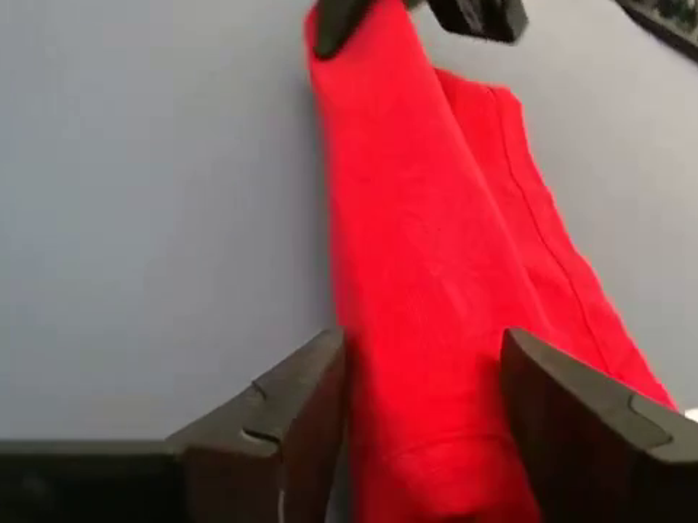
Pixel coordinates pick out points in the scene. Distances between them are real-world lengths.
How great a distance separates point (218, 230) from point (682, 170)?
0.306 meters

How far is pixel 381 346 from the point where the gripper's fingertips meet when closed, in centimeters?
1.1

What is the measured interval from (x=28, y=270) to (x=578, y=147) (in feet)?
0.904

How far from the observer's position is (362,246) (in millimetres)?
130

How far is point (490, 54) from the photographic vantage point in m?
0.337

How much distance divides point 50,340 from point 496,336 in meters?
0.106

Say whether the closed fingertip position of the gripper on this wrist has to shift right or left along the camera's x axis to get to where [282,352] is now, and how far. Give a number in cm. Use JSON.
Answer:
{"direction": "left", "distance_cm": 3.6}

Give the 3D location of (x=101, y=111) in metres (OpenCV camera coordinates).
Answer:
(-0.090, -0.055, 0.179)

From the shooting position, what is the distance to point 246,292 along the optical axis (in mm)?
141

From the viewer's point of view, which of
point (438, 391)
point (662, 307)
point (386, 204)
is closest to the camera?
point (438, 391)

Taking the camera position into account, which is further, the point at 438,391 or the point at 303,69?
the point at 303,69

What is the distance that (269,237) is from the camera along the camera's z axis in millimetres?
159

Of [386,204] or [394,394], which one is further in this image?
[386,204]

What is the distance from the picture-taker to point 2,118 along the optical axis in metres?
0.162

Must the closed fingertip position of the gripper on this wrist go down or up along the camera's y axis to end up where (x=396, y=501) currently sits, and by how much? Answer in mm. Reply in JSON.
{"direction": "down", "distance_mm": 29}

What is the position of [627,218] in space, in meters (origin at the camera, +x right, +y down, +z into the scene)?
(0.144, -0.022, 0.236)

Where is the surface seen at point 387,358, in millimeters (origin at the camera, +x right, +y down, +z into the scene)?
(9, 22, 109)

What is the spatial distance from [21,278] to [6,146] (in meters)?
0.055

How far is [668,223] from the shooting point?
0.244 meters

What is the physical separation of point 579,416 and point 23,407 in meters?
0.111

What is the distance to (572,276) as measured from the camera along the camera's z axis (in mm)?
148

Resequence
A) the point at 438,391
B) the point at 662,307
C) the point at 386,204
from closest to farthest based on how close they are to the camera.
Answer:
the point at 438,391 → the point at 386,204 → the point at 662,307

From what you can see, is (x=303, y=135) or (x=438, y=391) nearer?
(x=438, y=391)

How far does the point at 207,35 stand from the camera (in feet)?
0.791

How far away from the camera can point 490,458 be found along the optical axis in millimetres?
94

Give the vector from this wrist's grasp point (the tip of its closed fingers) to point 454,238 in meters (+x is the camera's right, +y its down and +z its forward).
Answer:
(0.010, -0.026, 0.018)

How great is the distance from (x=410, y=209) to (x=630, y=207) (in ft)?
0.574
